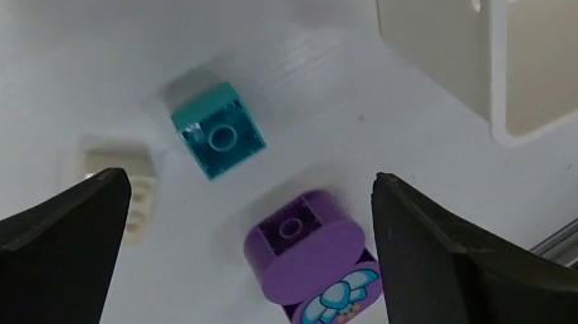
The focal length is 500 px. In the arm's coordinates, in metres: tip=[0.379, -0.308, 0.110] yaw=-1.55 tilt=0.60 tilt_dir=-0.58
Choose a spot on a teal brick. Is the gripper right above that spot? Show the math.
Teal brick: pixel (220, 132)
Where the gripper would land: (179, 89)
Error right in the image ≈ 0.015 m
Error up in the image ≈ -0.016 m
Image right, in the arm's axes = (cos(yaw), sin(yaw)) = (cos(-1.55), sin(-1.55)) = (0.021, -1.000)
Image up, in the arm's axes = (-sin(yaw), cos(yaw)) = (1.000, 0.021)
Move = error right · image right + error up · image up = 0.015 · (0.021, -1.000) + (-0.016) · (1.000, 0.021) = (-0.016, -0.015) m
Goal = tip + move = (0.379, -0.308) + (-0.016, -0.015) = (0.363, -0.323) m
Distance to move = √((-0.016)² + (-0.015)²) = 0.022 m
Lined up (within 0.02 m)? 0.022 ≥ 0.02, so no
